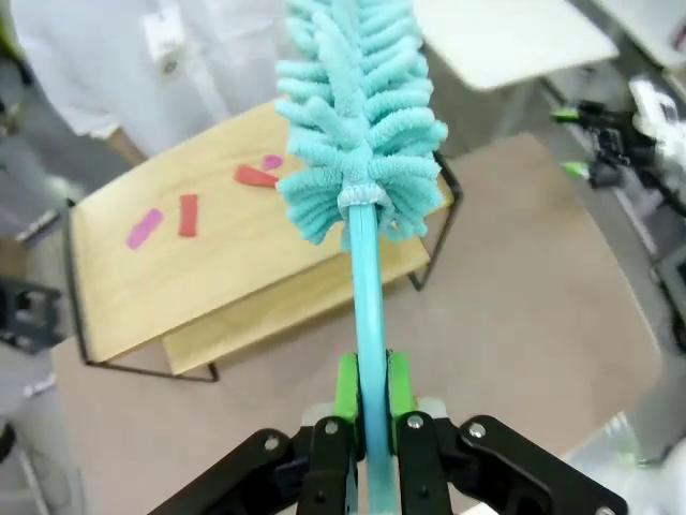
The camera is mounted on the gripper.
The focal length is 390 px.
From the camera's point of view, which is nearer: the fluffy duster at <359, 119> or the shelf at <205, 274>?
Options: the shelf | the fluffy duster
the fluffy duster
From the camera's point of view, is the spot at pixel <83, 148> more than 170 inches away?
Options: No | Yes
No
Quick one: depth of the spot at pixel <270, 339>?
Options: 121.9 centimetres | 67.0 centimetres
67.0 centimetres
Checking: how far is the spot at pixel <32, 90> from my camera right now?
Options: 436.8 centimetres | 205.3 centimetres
205.3 centimetres
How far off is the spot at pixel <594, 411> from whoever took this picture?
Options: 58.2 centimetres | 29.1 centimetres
58.2 centimetres
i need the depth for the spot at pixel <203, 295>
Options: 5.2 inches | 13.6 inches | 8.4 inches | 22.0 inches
13.6 inches
